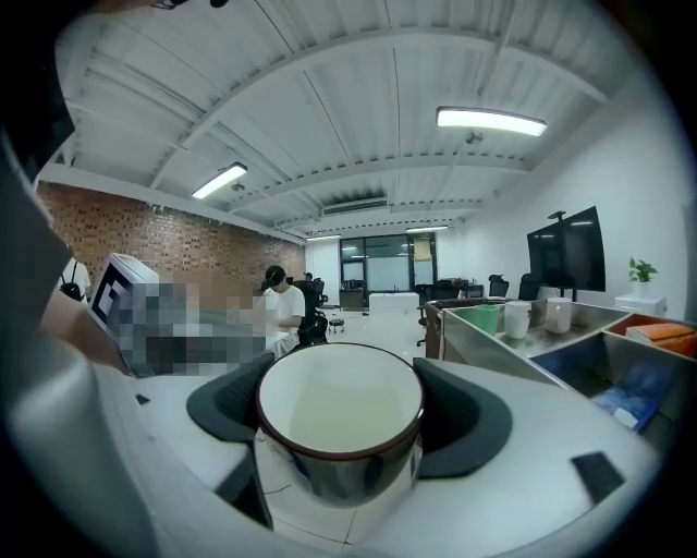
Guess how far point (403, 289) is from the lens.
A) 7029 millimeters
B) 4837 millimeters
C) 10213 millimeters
B) 4837 millimeters
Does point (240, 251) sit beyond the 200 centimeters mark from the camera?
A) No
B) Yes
B) Yes
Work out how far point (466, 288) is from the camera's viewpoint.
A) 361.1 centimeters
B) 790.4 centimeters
A) 361.1 centimeters
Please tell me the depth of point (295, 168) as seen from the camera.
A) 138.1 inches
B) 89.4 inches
B) 89.4 inches
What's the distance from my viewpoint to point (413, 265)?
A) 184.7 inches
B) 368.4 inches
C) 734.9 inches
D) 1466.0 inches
A) 184.7 inches
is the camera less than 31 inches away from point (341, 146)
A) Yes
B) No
B) No
